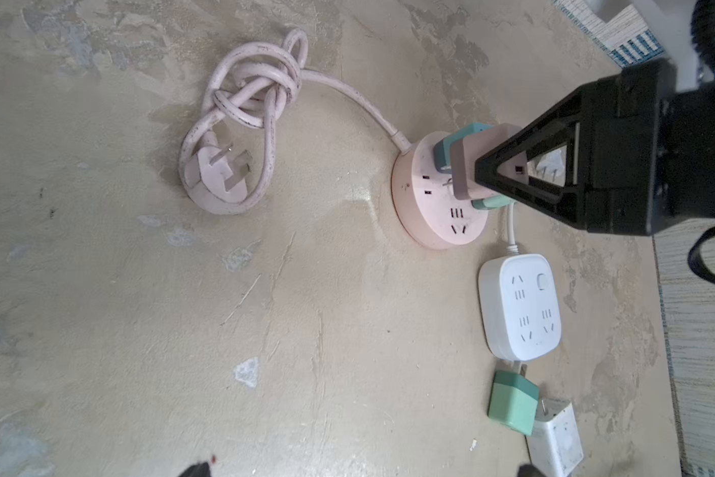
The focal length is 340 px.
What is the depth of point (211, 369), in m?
0.212
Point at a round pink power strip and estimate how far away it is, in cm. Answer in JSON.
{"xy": [427, 208], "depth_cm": 29.2}
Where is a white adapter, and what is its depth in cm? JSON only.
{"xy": [557, 441], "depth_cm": 33.8}
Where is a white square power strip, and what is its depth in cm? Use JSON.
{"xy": [520, 309], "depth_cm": 34.1}
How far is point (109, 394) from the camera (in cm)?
18.4
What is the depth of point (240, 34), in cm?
25.5
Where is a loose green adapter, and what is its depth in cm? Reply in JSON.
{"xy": [513, 404], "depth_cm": 32.3}
